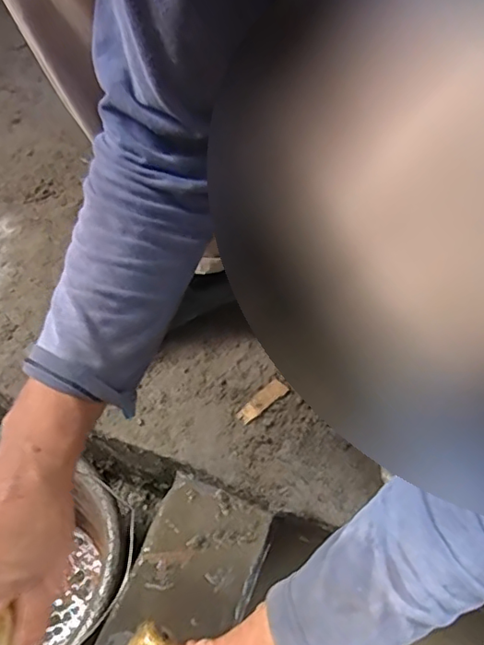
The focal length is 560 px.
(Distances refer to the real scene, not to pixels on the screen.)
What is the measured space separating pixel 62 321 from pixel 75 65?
0.19 metres

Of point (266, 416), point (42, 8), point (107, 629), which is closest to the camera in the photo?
point (42, 8)

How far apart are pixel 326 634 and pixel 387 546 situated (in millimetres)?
66

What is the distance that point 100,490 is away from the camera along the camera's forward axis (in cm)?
56.7

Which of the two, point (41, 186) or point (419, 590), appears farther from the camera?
point (41, 186)

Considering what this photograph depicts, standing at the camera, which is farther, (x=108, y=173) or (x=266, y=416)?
(x=266, y=416)

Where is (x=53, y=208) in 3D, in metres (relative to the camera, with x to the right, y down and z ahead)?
(-0.249, -0.150, 0.730)

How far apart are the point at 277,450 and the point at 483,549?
0.777 feet

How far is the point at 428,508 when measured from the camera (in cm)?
35.8

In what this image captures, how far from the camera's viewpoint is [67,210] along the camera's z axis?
733 millimetres

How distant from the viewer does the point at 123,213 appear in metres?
0.36

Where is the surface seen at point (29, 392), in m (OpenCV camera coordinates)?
(-0.142, 0.047, 0.373)

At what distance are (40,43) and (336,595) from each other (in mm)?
425

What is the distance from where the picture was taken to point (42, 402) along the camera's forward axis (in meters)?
0.37

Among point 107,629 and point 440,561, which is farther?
point 107,629

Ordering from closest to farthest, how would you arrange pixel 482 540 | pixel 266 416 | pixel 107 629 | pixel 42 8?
pixel 482 540 < pixel 42 8 < pixel 107 629 < pixel 266 416

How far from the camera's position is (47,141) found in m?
0.82

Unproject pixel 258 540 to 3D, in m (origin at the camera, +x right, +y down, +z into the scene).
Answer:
(0.016, 0.207, 0.530)

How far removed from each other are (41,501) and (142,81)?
265 mm

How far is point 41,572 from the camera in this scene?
0.34m

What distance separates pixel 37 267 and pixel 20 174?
17.7 centimetres

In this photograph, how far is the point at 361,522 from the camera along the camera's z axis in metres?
0.38

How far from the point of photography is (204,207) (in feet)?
1.27
